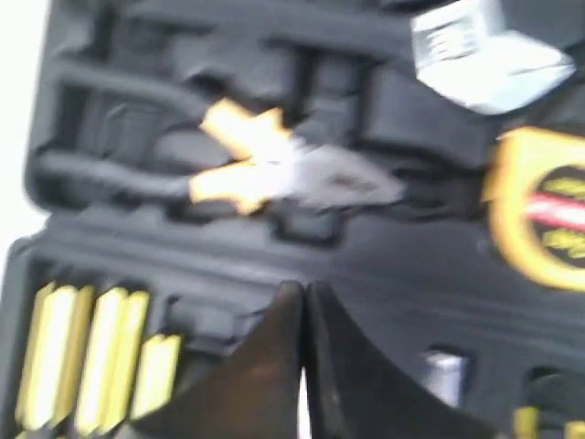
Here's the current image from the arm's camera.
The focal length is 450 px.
[request] Give me the depth of point (49, 355).
[reply] 201 mm.
[request] Range to point (474, 337)?
[reply] 176 mm.
[request] Can you tell how far point (175, 261) is from the camera?
[reply] 190 mm.
[request] What's farther from the viewpoint: point (55, 197) or point (561, 180)?
[reply] Point (55, 197).
